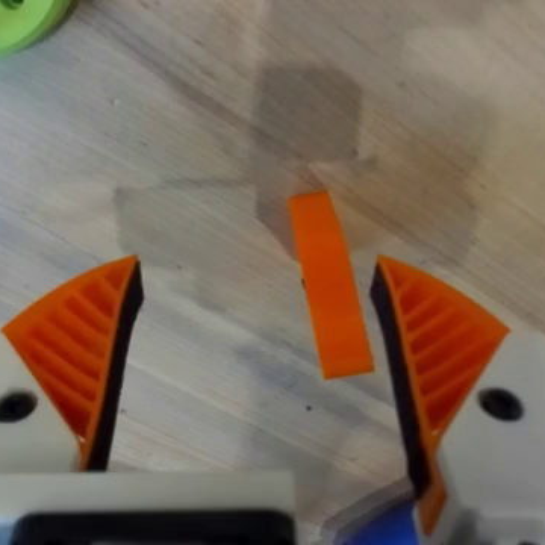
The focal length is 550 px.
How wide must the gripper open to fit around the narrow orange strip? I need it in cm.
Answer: 2.0
